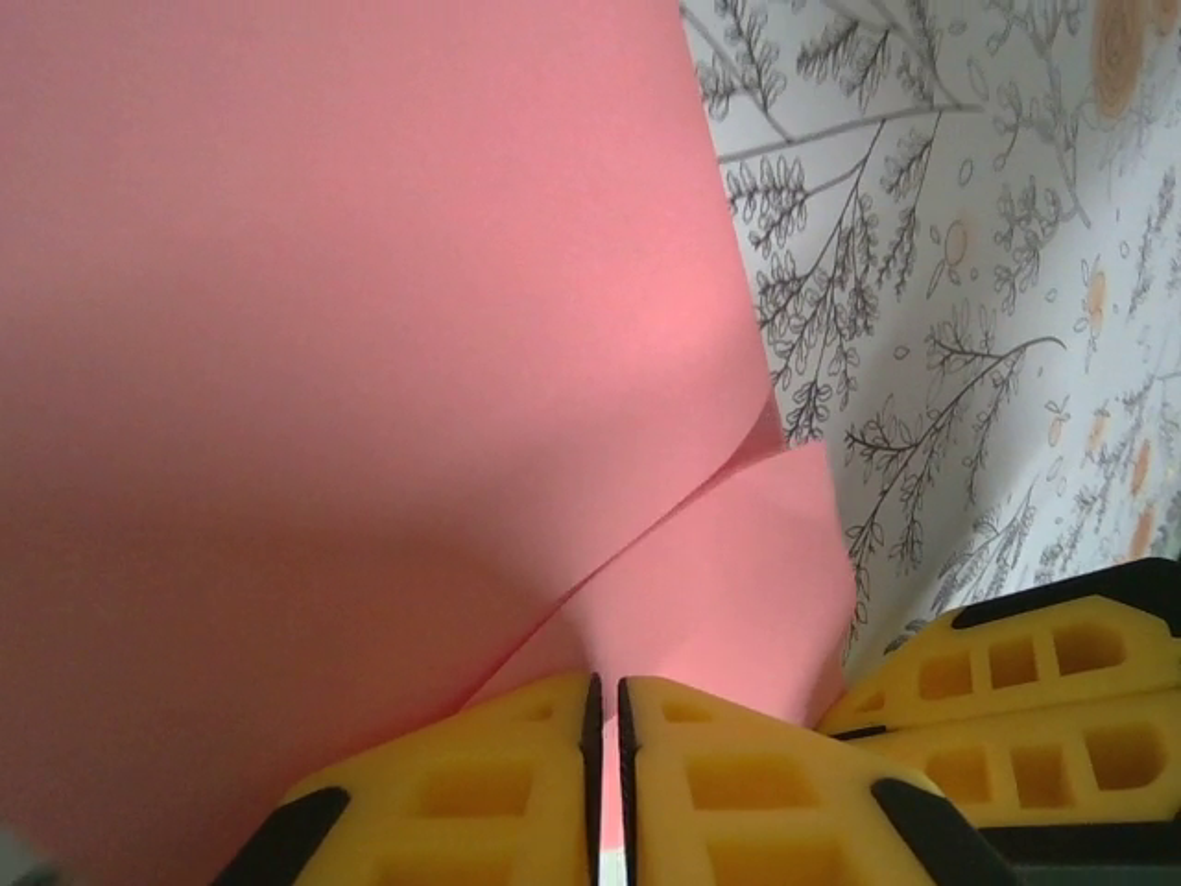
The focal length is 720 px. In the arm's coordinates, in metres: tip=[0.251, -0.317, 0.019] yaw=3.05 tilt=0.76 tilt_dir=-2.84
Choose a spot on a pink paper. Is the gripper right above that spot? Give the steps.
Pink paper: at (379, 336)
Spot straight below the gripper: (582, 690)
Error right in the image ≈ -0.026 m
Error up in the image ≈ 0.049 m
Image right, in the arm's axes = (cos(yaw), sin(yaw)) = (cos(3.05), sin(3.05)) = (-0.996, 0.091)
Image up, in the arm's axes = (-sin(yaw), cos(yaw)) = (-0.091, -0.996)
Move = error right × image right + error up × image up = -0.026 × (-0.996, 0.091) + 0.049 × (-0.091, -0.996) = (0.021, -0.051) m
Target = tip + move = (0.251, -0.317) + (0.021, -0.051) = (0.272, -0.368) m
Distance to move = √(0.021² + (-0.051)²) = 0.055 m
Lined up (within 0.02 m)? 0.055 ≥ 0.02, so no
